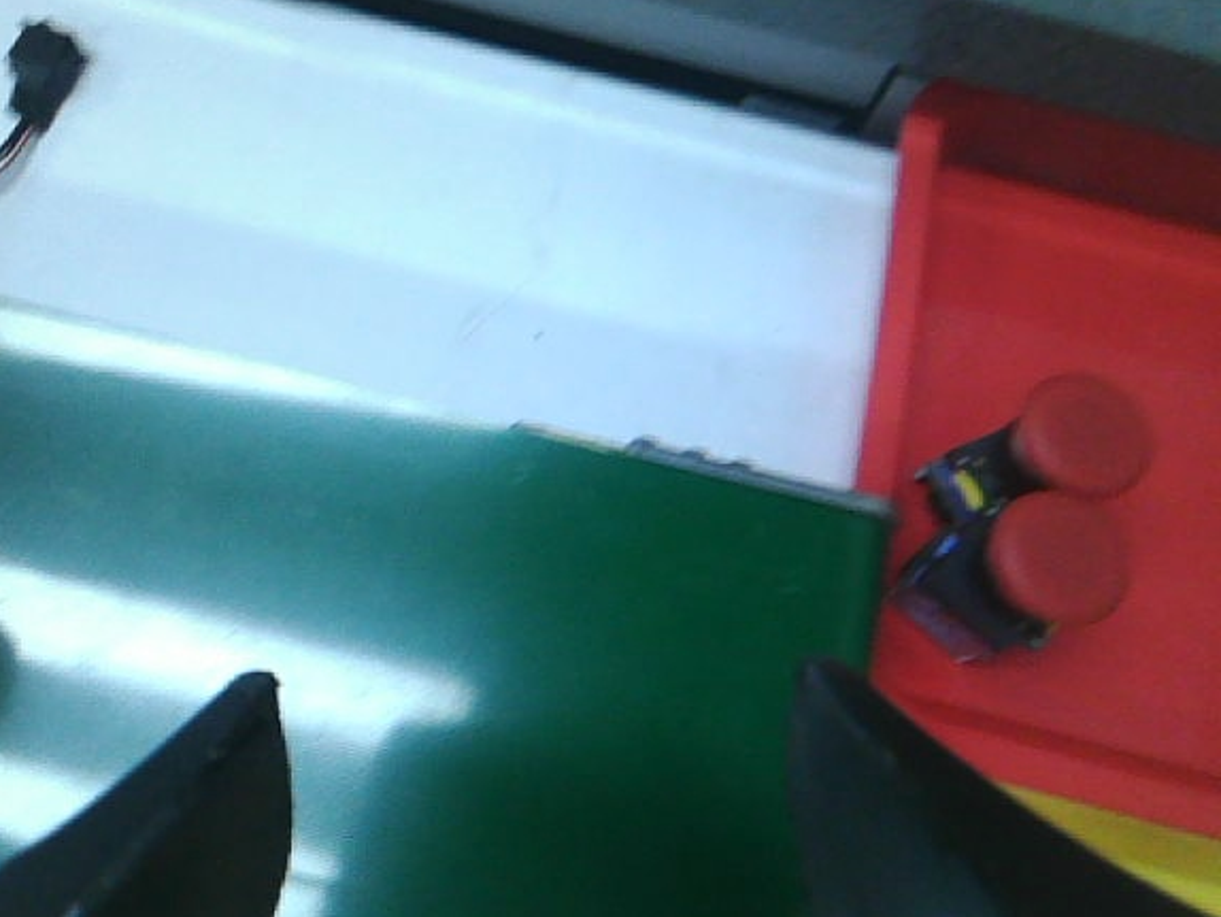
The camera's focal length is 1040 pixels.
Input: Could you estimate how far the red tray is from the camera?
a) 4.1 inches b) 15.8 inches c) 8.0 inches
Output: b)
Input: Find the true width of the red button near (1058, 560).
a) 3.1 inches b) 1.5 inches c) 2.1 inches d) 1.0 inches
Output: b)
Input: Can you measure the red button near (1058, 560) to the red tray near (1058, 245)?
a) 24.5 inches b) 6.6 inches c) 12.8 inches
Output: b)
